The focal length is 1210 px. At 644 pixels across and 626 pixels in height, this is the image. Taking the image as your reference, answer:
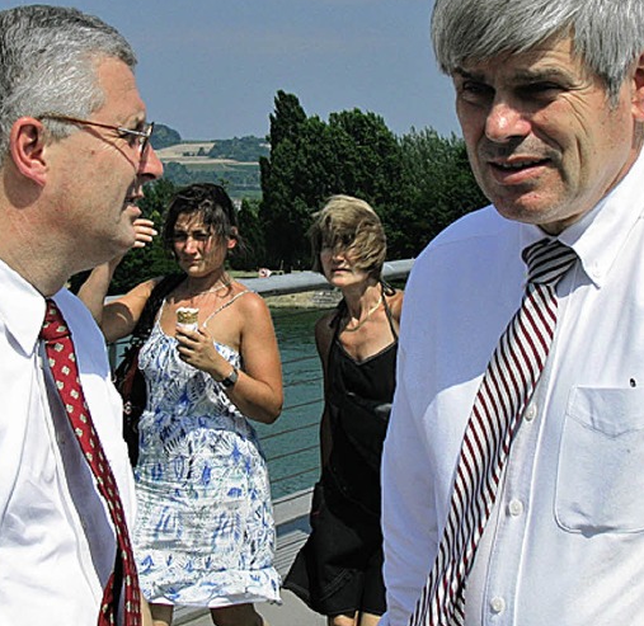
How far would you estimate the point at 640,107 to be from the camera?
6.32 feet

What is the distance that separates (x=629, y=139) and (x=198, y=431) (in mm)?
2686

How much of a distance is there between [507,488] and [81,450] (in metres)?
0.81

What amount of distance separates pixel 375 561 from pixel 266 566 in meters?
0.40

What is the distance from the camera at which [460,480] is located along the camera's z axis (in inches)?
78.2

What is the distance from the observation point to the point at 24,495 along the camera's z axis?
208 centimetres

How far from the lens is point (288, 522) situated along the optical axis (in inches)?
218

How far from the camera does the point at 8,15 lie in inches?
86.5

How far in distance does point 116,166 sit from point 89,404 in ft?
1.58

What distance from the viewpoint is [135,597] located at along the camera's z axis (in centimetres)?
233

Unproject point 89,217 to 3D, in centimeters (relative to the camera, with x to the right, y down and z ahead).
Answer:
(-44, -18, 229)

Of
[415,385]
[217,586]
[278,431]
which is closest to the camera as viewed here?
[415,385]

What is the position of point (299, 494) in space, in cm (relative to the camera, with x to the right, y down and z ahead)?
(-11, 83, 558)

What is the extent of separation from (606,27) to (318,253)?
9.59ft

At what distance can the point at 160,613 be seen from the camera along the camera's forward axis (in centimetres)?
433

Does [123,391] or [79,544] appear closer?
[79,544]

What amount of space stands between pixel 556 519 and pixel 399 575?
48 centimetres

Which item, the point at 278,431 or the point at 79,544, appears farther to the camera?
the point at 278,431

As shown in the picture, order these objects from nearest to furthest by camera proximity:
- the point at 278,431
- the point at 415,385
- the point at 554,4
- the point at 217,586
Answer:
the point at 554,4 < the point at 415,385 < the point at 217,586 < the point at 278,431

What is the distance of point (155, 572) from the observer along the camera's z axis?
4.30 m

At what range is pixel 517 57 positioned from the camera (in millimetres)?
1843

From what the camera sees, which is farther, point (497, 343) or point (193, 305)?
point (193, 305)

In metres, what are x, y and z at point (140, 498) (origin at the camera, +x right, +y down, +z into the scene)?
(-0.66, 0.67, 4.39)
